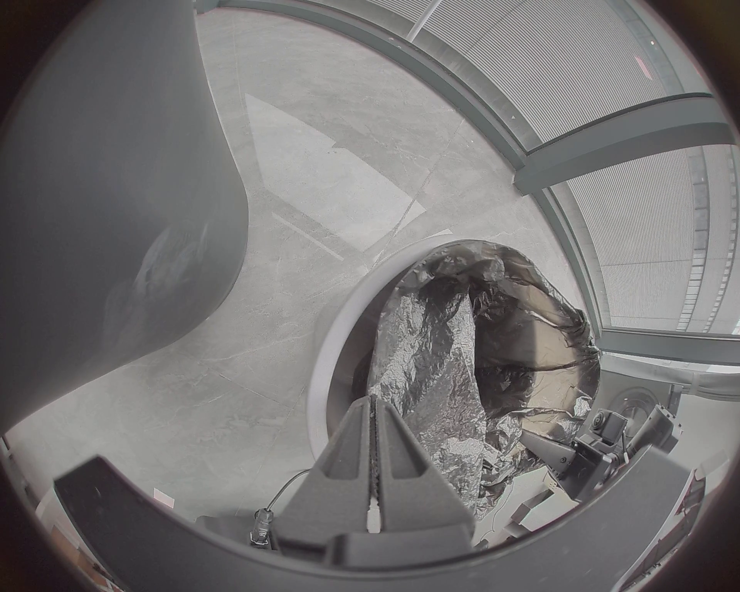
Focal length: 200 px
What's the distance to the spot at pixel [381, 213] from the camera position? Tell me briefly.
Looks like 37 cm.
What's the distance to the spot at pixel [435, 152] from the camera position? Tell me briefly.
Looks like 42 cm.
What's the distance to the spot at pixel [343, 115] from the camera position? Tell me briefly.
Looks like 34 cm.
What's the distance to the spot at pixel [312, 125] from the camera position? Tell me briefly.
Looks like 31 cm.
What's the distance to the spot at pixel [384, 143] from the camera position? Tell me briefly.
Looks like 37 cm.
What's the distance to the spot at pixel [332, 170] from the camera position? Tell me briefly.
Looks like 33 cm.
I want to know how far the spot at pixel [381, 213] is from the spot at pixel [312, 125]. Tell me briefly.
roughly 24 cm
